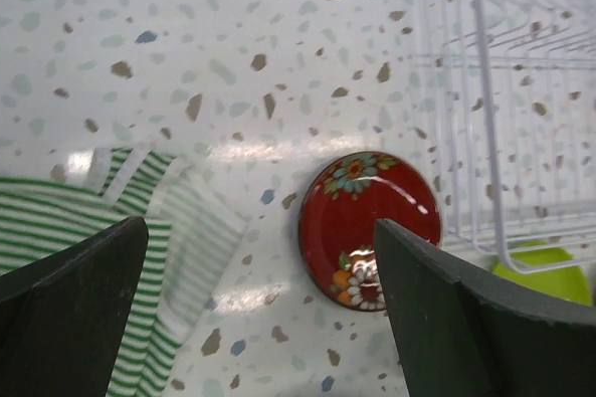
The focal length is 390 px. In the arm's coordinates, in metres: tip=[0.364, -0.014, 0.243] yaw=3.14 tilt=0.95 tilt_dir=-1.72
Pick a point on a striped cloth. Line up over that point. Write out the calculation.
Striped cloth: at (45, 216)
Where the gripper would land: (220, 206)
Gap right in the picture ≈ -0.144 m
Gap up in the picture ≈ -0.007 m
Picture right, in the arm's axes = (cos(yaw), sin(yaw)) = (cos(3.14), sin(3.14)) = (-1.000, 0.002)
Picture up, in the arm's axes = (-sin(yaw), cos(yaw)) = (-0.002, -1.000)
Move = gap right · picture right + gap up · picture up = -0.144 · (-1.000, 0.002) + (-0.007) · (-0.002, -1.000) = (0.144, 0.007) m
Goal = tip + move = (0.364, -0.014) + (0.144, 0.007) = (0.508, -0.007) m
Length of the move = √(0.144² + 0.007²) = 0.144 m
Lined up to begin with (within 0.02 m)? 0.144 ≥ 0.02, so no
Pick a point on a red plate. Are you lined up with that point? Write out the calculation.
Red plate: at (367, 186)
Where the gripper would land: (220, 206)
Gap right in the picture ≈ 0.153 m
Gap up in the picture ≈ 0.020 m
Picture right, in the arm's axes = (cos(yaw), sin(yaw)) = (cos(3.14), sin(3.14)) = (-1.000, 0.002)
Picture up, in the arm's axes = (-sin(yaw), cos(yaw)) = (-0.002, -1.000)
Move = gap right · picture right + gap up · picture up = 0.153 · (-1.000, 0.002) + 0.020 · (-0.002, -1.000) = (-0.153, -0.020) m
Goal = tip + move = (0.364, -0.014) + (-0.153, -0.020) = (0.211, -0.034) m
Length of the move = √((-0.153)² + (-0.020)²) = 0.154 m
Lined up (within 0.02 m)? 0.154 ≥ 0.02, so no
